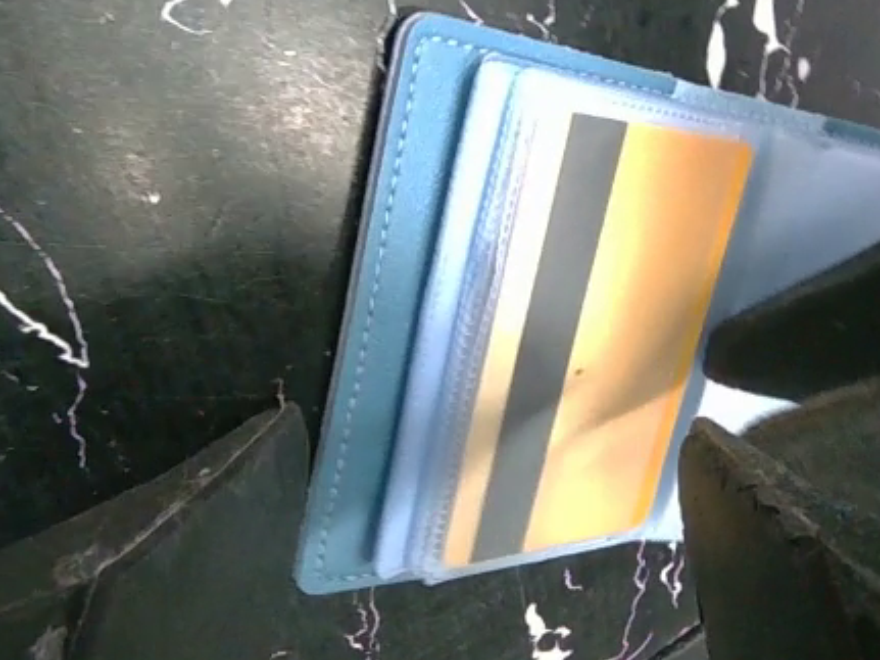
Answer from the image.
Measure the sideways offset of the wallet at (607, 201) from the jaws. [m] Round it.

From here, 0.02 metres right.

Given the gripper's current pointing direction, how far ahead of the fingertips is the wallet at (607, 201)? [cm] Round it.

3 centimetres more.

